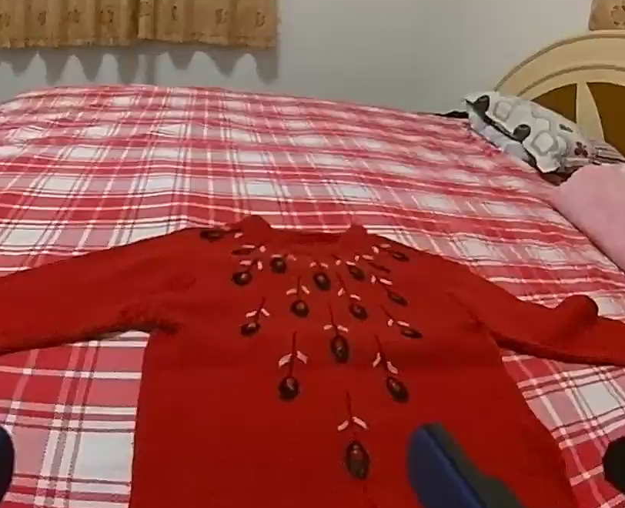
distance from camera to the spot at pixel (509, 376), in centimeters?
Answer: 44.3
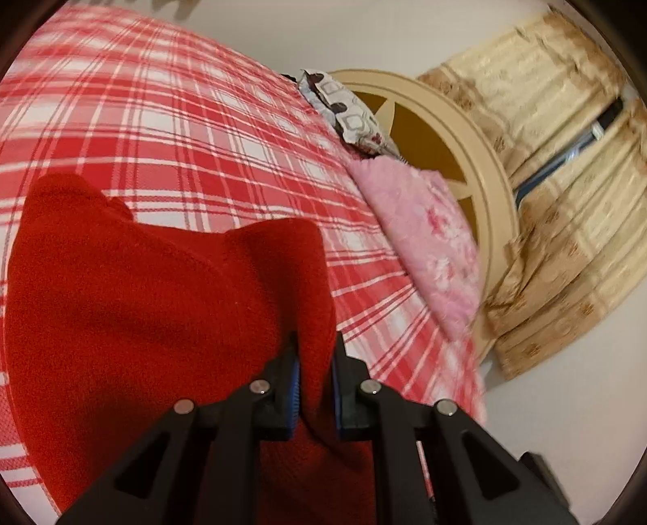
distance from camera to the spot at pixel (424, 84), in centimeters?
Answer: 95.3
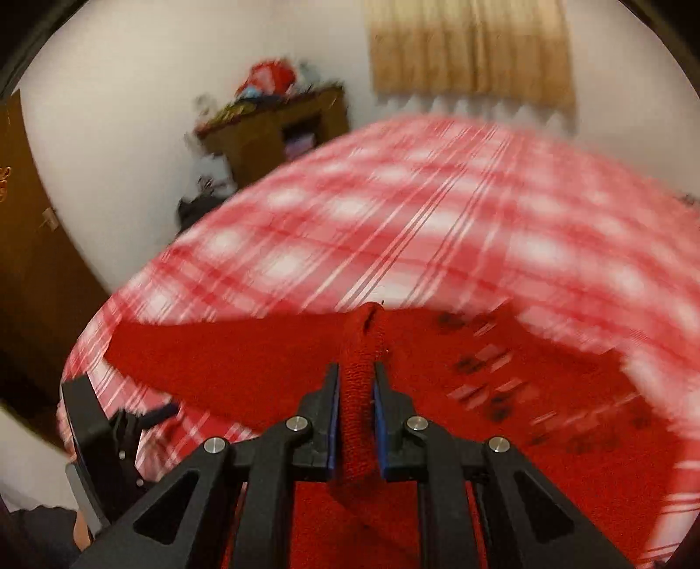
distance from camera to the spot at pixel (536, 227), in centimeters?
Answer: 36.0
